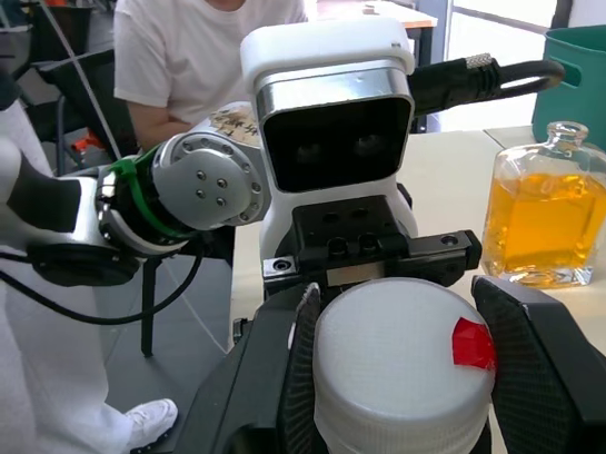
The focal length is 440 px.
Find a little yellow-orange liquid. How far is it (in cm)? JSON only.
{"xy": [545, 217], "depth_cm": 35.5}
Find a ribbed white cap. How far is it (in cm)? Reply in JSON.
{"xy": [401, 414], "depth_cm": 7.4}
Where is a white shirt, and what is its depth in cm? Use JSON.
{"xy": [179, 63], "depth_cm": 89.2}
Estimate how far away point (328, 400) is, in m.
0.08
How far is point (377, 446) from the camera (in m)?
0.08
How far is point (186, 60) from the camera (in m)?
0.89
